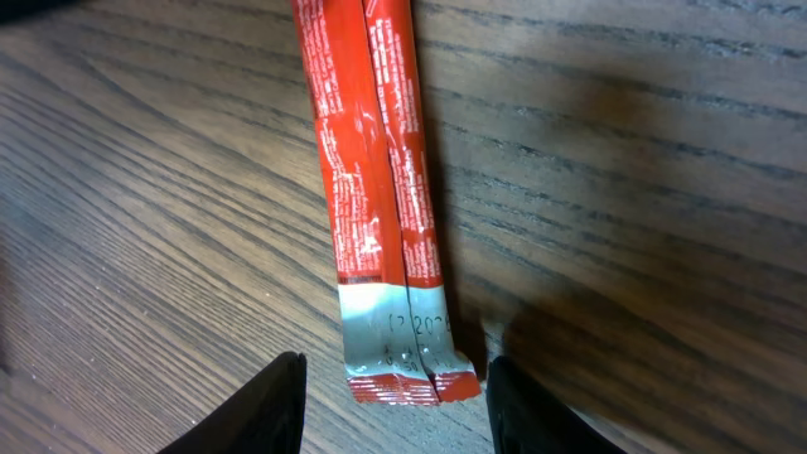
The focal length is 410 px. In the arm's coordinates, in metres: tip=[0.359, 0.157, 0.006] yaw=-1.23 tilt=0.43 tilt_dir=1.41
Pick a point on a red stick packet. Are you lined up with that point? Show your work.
Red stick packet: pixel (405, 366)
Spot straight below the gripper: (401, 371)
Error right in the image ≈ 0.001 m
Error up in the image ≈ 0.001 m
Image right, in the arm's axes = (cos(yaw), sin(yaw)) = (cos(-1.23), sin(-1.23)) = (0.334, -0.942)
Image up, in the arm's axes = (-sin(yaw), cos(yaw)) = (0.942, 0.334)
Move = error right · image right + error up · image up = 0.001 · (0.334, -0.942) + 0.001 · (0.942, 0.334) = (0.001, -0.001) m
New position = tip + move = (0.359, 0.157) + (0.001, -0.001) = (0.360, 0.156) m
Length of the move = √(0.001² + (-0.001)²) = 0.001 m
Lined up (within 0.02 m)? 0.001 < 0.02, so yes
